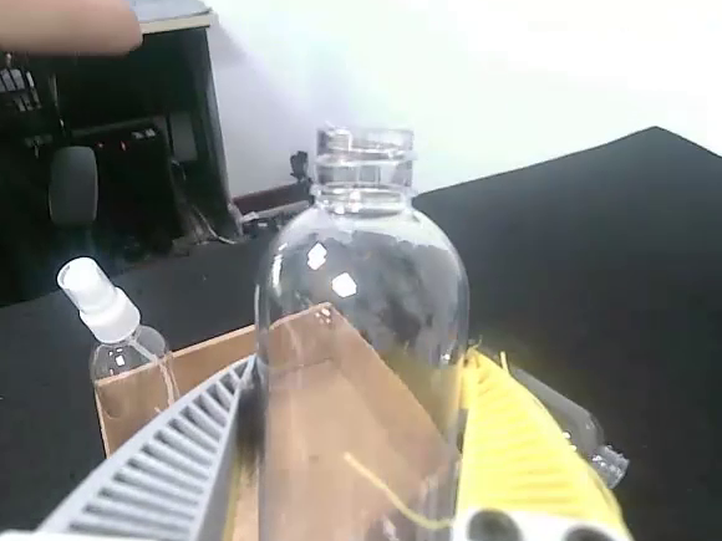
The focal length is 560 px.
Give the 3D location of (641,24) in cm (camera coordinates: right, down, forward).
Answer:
(36.6, -32.2, 75.4)

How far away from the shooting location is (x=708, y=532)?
318 mm

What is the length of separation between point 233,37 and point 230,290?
137.4 cm

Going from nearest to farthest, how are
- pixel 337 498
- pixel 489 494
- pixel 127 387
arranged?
1. pixel 489 494
2. pixel 337 498
3. pixel 127 387

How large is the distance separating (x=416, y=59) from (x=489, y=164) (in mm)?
301

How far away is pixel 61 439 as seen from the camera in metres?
0.36

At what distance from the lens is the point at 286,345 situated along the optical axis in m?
0.11

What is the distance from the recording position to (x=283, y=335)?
10.8cm

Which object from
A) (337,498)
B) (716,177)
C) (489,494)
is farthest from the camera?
(716,177)

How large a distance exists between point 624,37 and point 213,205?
1.50 metres

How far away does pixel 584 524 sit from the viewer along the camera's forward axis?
0.261ft

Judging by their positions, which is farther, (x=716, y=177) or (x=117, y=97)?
(x=117, y=97)

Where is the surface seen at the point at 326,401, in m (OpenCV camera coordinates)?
(-0.006, 0.025, 0.106)

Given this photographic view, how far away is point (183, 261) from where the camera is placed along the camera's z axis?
21.27 inches

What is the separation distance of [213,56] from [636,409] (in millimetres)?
1607

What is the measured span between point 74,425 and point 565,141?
81.0 centimetres

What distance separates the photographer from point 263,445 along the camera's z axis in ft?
0.38

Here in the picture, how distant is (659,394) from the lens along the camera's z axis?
1.317ft

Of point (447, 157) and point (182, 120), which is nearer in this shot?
point (447, 157)

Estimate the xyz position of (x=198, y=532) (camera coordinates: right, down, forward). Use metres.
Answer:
(-0.023, 0.037, 0.080)

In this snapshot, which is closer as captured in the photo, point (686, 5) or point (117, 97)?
point (686, 5)

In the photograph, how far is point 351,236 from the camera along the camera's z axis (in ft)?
0.34

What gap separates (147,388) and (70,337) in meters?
0.21
